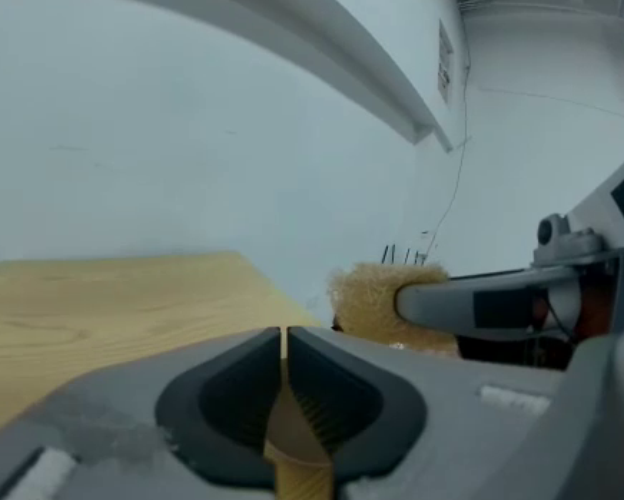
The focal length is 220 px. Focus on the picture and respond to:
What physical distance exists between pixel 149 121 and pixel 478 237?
2121 mm

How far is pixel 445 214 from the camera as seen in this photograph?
169.0 centimetres

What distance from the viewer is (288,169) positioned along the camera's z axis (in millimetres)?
621

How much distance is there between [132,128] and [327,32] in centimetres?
63.7

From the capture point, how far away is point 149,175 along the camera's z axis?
356 mm

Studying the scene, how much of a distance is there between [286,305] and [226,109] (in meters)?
0.458

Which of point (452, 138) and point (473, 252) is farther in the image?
point (473, 252)

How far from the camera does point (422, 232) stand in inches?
67.32

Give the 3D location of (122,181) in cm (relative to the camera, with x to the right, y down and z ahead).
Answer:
(-37.8, -12.7, 31.9)

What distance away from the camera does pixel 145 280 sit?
0.333m

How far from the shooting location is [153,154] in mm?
345

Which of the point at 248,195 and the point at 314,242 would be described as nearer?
the point at 248,195

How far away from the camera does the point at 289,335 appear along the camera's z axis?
108mm

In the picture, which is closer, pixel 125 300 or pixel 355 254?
pixel 125 300

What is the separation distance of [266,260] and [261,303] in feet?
1.093

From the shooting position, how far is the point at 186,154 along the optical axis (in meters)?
0.396

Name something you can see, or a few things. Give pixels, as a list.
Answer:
- scrubber (368, 301)

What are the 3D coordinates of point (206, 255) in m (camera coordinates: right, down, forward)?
(-0.256, 0.020, 0.494)
